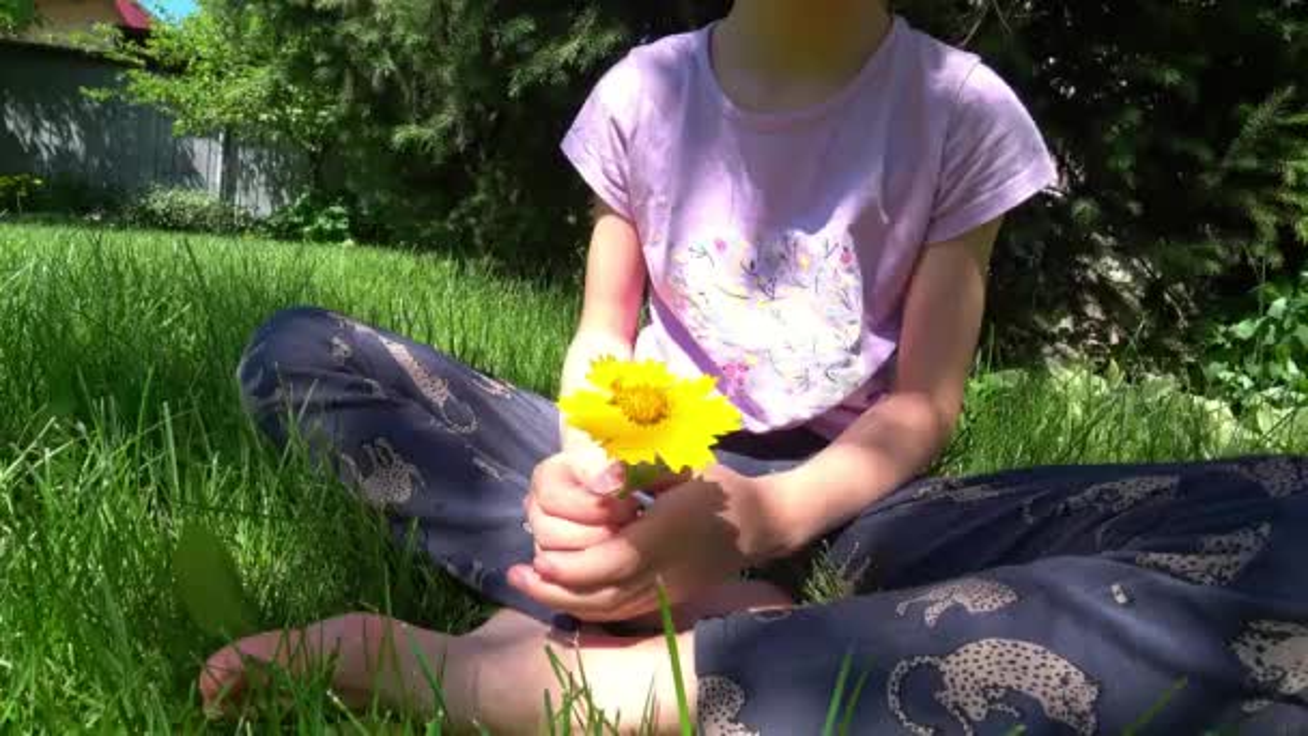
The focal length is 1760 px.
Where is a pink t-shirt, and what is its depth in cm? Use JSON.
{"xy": [797, 211], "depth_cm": 120.9}
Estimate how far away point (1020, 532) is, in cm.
102.8
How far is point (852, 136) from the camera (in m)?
1.205
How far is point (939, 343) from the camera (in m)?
1.144
